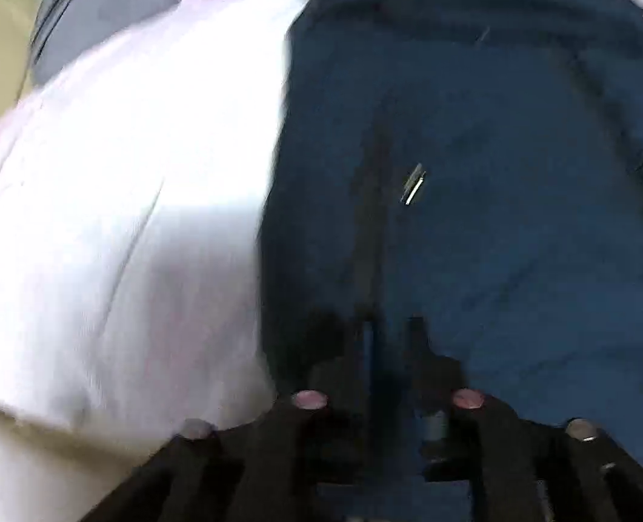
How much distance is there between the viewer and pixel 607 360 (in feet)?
0.438

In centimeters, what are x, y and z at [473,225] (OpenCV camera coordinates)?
(7.4, -1.7, 17.1)

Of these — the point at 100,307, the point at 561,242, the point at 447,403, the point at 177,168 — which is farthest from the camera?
the point at 177,168

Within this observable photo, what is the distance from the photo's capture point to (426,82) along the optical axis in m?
0.227

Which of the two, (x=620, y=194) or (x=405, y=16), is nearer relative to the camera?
(x=620, y=194)

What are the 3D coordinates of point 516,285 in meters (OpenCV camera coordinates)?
(0.088, 0.012, 0.153)

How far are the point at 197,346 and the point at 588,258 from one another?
207 mm

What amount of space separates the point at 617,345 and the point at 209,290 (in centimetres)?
21.3

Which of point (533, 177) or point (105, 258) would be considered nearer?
point (533, 177)

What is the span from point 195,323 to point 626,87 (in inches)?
14.45

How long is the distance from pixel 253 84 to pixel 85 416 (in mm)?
270

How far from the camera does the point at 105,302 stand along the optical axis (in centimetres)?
20.6

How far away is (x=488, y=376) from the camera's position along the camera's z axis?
0.468ft

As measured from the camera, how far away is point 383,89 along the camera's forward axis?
227 mm

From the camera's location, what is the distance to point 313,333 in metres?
0.159

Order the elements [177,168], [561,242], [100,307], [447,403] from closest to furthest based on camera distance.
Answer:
[447,403] → [561,242] → [100,307] → [177,168]

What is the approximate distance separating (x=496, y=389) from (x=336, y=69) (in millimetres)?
230

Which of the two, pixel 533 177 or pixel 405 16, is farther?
pixel 405 16

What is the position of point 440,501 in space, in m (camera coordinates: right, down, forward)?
(0.045, 0.103, 0.128)

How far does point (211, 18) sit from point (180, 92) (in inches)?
5.95

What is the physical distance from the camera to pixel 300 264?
0.176m

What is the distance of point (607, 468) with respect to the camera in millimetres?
50

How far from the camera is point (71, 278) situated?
21.9 centimetres
